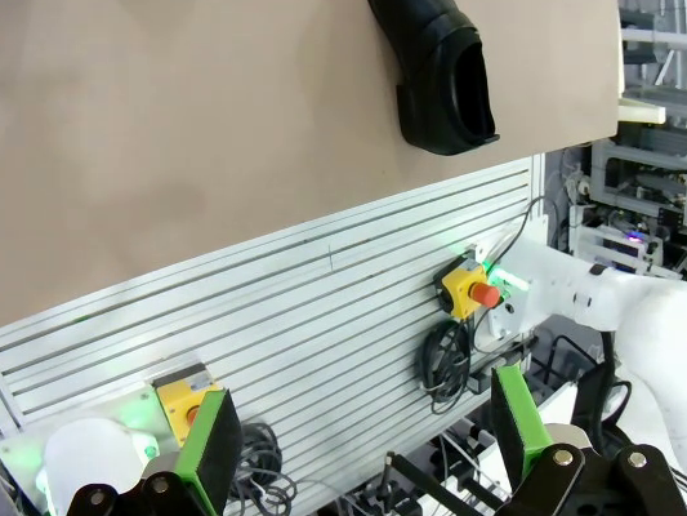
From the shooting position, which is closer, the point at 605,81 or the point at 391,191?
the point at 391,191

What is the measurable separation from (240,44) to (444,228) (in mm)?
505

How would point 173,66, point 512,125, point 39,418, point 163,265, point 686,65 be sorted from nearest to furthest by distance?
1. point 173,66
2. point 163,265
3. point 39,418
4. point 512,125
5. point 686,65

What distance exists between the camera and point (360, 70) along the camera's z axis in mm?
446

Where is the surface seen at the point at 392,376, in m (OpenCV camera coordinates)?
(0.088, 0.213, 0.824)

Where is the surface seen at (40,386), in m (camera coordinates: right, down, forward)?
(-0.371, 0.155, 0.473)

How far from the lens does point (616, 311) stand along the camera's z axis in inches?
27.30

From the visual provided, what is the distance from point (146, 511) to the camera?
96 millimetres

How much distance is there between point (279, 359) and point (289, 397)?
0.255 feet

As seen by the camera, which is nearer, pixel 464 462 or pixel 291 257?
pixel 291 257

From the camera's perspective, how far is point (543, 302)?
80.6cm

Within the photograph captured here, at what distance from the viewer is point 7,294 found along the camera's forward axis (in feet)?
1.034

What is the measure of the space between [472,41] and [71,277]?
1.345 feet

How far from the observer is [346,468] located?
83.2 centimetres

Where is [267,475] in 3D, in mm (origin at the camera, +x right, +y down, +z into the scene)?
(-123, 344, 684)

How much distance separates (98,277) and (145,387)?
0.824ft

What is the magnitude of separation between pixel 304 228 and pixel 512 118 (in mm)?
325

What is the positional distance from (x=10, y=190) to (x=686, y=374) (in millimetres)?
874

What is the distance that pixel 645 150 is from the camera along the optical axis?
6.801ft

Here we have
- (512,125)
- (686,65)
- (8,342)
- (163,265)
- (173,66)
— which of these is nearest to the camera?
(173,66)

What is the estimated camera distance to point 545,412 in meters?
1.054

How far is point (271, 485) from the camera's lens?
0.693 metres

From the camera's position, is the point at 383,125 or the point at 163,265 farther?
the point at 383,125
